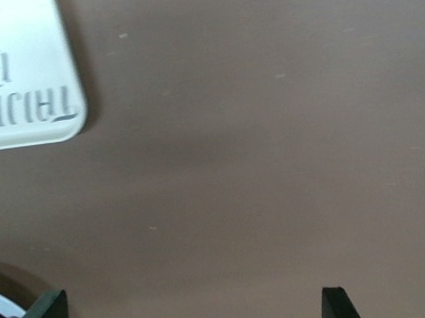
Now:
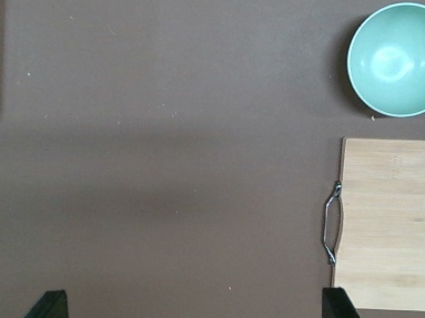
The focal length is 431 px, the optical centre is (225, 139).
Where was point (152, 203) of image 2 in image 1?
[352, 178]
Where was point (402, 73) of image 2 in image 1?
out of view
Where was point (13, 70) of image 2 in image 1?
[99, 35]
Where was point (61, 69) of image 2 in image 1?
[171, 13]
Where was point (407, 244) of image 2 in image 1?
out of view
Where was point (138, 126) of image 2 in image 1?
[312, 74]
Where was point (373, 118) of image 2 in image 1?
out of view
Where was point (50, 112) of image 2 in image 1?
[172, 85]
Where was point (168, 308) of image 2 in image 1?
[392, 302]
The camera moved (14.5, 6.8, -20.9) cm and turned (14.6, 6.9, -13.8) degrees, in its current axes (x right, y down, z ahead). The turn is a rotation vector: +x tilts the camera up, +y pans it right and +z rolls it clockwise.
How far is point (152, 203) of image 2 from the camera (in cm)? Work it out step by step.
Same point in image 1: (352, 178)
Lens distortion: small
With the camera's turn undone = (352, 178) rotated by (-14.6, -6.9, 13.8) degrees = (277, 315)
Disparity in x = 277 - 152 = 125 px
Pixels from centre = 277 - 225 = 52 px
Depth = (focal length × move right - pixels from centre × move ahead) / disparity = (431 × 14.5 - 52 × (-20.9)) / 125 = (6249.5 - (-1086.8)) / 125 = 7336.3 / 125 = 58.7 cm
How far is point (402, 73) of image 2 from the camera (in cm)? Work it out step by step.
Same point in image 1: out of view, so can't triangulate
Estimated depth ≈ 54.7 cm
